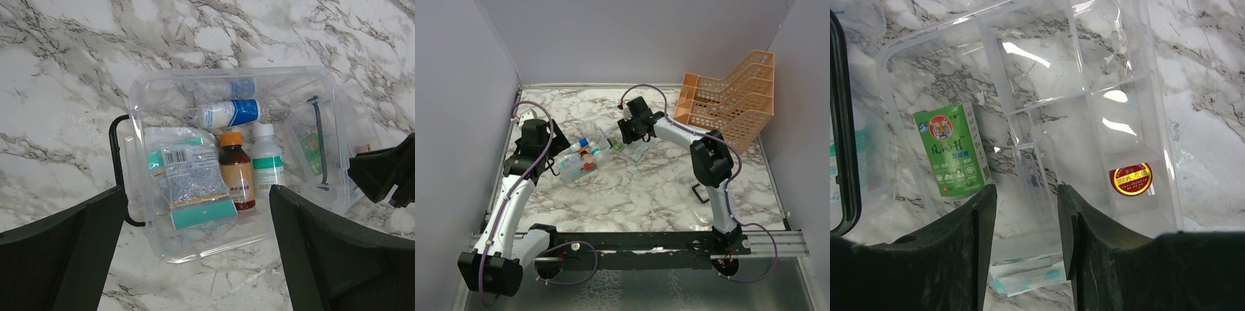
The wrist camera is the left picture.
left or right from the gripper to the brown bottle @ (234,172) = right
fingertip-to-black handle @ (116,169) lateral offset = left: 0.101 m
